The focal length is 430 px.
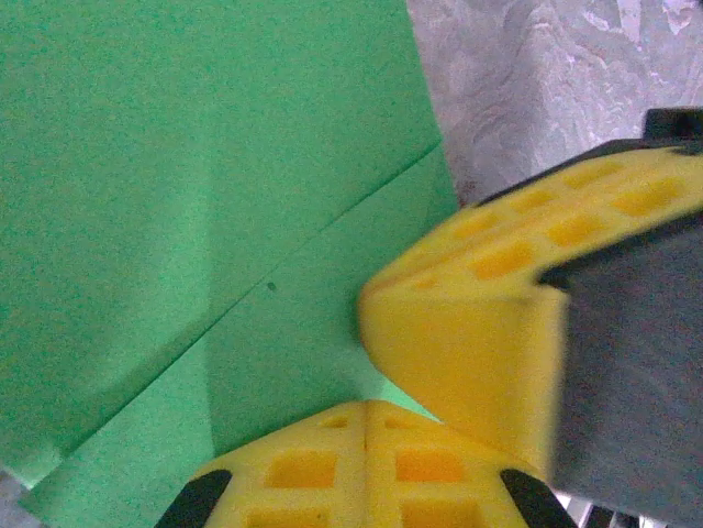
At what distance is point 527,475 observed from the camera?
0.203 feet

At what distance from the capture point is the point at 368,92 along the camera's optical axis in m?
0.083

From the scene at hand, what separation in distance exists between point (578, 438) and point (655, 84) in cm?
21.8

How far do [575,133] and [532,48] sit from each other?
0.043m

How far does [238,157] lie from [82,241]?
2.5cm

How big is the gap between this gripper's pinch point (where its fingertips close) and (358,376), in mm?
11

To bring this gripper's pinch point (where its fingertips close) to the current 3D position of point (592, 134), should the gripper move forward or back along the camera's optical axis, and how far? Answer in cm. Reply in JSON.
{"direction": "forward", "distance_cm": 7.1}

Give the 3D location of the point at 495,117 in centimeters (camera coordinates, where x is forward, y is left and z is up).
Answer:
(11.5, -3.7, 4.0)

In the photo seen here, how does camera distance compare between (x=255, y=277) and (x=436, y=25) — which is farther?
(x=436, y=25)

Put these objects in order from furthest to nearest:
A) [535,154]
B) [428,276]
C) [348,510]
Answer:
1. [535,154]
2. [428,276]
3. [348,510]

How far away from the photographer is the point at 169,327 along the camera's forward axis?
0.062m

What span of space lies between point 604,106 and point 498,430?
0.154 m

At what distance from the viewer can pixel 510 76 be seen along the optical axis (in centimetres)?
11.7

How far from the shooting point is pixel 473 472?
63 mm

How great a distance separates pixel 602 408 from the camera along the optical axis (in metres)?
0.060

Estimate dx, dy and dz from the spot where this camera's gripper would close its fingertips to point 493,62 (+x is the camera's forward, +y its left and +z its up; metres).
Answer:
(0.018, -0.034, 0.087)

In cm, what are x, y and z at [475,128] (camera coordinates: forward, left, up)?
(10.9, -3.0, 3.5)

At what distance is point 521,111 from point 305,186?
0.264 feet

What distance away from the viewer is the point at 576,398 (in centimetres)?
6.0

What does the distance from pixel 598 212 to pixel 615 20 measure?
0.459ft

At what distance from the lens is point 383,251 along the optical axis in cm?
9.2

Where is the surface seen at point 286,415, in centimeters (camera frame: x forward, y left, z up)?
(8.0, 1.3, -2.8)

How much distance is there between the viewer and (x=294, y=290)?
0.254 feet

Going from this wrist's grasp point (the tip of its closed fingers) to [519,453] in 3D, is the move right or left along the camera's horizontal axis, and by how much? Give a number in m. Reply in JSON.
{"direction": "right", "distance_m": 0.024}

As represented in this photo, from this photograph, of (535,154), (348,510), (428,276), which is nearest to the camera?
(348,510)

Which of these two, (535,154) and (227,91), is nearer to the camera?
(227,91)
